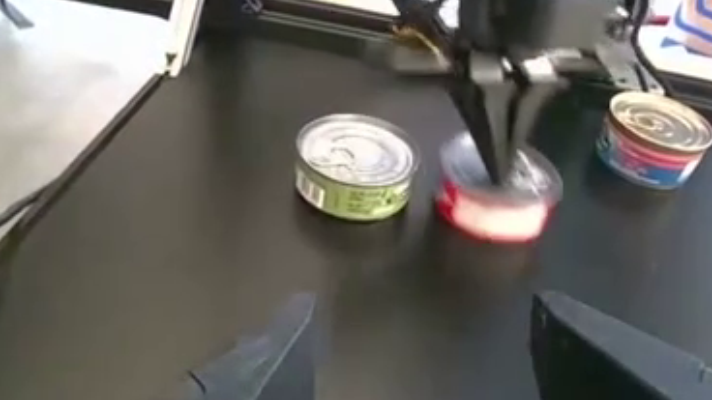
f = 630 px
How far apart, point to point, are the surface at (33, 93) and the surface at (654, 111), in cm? Just about 211.4 centimetres.
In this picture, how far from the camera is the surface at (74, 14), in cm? Approximately 265.1 centimetres.
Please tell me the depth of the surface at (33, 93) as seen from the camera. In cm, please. Roughly 214.3 centimetres from the viewpoint.
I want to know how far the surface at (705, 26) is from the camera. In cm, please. Around 278.7 centimetres.
